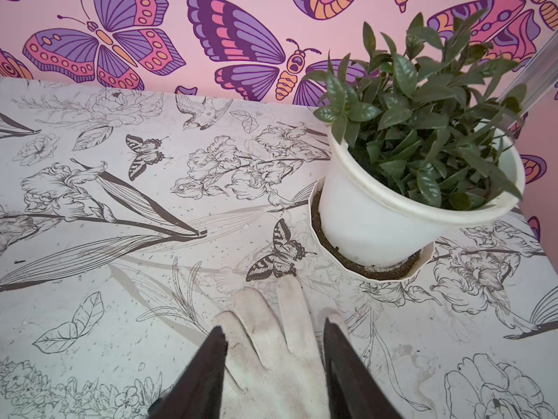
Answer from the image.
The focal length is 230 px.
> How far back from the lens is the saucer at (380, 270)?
11.5 inches
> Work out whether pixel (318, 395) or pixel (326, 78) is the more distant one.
pixel (318, 395)
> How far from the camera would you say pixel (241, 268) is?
11.2 inches
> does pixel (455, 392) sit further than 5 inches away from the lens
yes
